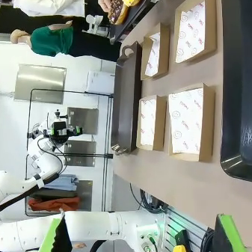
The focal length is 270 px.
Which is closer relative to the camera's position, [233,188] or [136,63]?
[233,188]

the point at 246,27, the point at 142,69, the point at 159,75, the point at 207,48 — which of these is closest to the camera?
the point at 246,27

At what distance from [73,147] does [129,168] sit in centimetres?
342.2

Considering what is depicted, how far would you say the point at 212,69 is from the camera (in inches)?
19.39

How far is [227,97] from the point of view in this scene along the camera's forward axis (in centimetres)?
40.8

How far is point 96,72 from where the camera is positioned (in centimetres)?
435.3

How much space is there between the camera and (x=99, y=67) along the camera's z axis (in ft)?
14.33

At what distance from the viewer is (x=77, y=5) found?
2203 mm

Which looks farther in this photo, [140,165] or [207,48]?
[140,165]

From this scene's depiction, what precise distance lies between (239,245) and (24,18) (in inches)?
186.14

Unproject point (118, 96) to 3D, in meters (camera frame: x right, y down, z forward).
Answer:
(-0.032, -0.128, 1.153)

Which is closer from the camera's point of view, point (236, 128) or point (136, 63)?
point (236, 128)

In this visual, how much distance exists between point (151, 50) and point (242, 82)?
0.43 m

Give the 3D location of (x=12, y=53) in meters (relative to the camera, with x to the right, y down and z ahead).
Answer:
(-1.799, -1.174, 3.988)

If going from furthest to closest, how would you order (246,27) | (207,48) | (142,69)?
(142,69) > (207,48) > (246,27)

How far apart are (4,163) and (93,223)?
343.8cm

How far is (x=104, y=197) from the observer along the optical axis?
4.36 metres

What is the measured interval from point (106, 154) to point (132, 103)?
354.6 centimetres

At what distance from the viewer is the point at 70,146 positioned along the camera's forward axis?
13.912 feet

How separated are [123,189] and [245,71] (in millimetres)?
3675

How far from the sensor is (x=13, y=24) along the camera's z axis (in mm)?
4045

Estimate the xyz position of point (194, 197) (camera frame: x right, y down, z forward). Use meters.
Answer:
(0.136, 0.140, 0.513)

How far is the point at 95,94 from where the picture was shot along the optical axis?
436.3cm
